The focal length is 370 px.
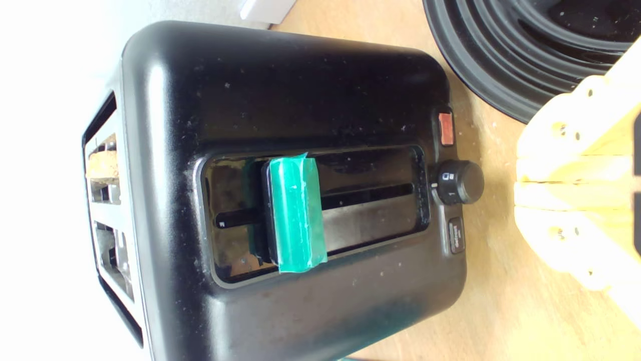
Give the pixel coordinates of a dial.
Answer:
[457,182]

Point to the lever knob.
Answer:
(295, 213)

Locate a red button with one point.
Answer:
(445,128)

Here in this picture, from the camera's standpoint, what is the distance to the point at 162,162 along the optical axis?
0.184 metres
